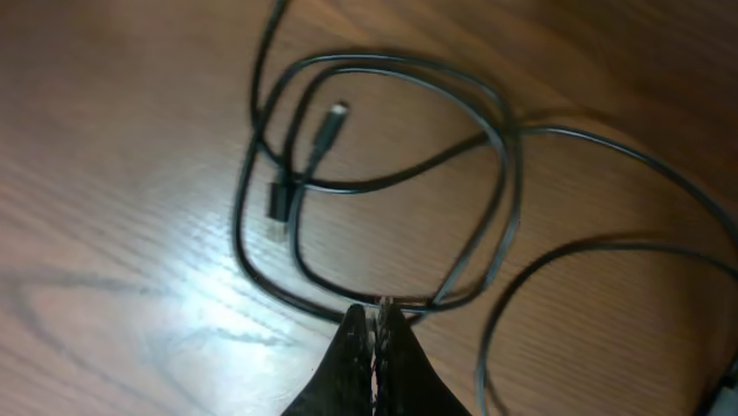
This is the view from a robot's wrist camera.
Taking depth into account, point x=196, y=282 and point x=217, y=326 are 0.031 meters apart.
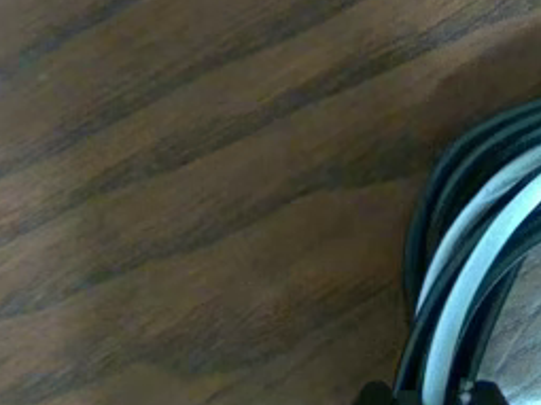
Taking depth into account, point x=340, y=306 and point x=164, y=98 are 0.045 meters apart.
